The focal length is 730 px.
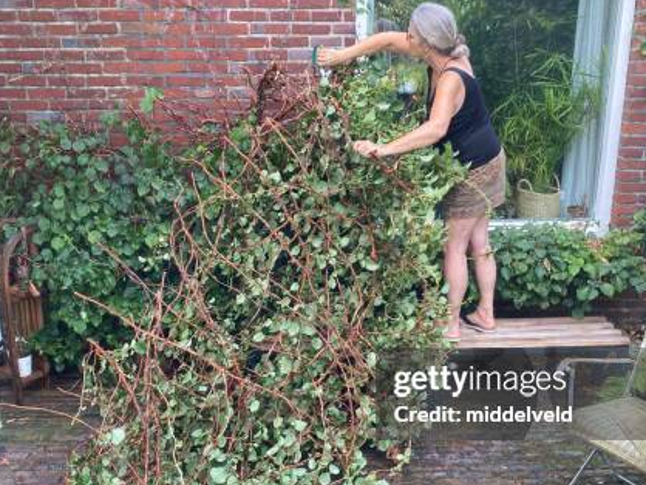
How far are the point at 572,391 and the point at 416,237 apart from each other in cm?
144

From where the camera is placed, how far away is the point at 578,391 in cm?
466

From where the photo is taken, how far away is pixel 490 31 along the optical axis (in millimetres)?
4887

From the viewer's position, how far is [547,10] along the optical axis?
4.91 meters

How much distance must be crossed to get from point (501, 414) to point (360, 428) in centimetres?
112

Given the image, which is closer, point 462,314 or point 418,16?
point 418,16

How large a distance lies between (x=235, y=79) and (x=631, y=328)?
10.1 ft

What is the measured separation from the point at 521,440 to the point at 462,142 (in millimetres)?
1675

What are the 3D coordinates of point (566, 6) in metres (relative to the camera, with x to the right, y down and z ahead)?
(1.58, -1.53, 4.92)

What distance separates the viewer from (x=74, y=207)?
4180mm

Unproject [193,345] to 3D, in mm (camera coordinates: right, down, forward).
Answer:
(-633, 504, 3536)

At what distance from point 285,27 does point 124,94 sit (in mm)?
1077

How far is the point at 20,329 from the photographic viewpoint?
4.32m

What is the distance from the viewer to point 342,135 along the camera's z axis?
3.59 m

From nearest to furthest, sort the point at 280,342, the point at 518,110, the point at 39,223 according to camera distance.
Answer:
the point at 280,342 < the point at 39,223 < the point at 518,110

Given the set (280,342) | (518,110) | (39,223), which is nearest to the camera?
(280,342)

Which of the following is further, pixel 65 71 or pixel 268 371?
pixel 65 71

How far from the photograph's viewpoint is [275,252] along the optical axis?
357 cm

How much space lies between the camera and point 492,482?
3.62 metres

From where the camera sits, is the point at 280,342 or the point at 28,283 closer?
the point at 280,342

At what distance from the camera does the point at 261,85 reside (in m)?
4.00

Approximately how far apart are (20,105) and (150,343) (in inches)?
81.8

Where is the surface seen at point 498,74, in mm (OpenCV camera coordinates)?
(1158, -1107, 4949)
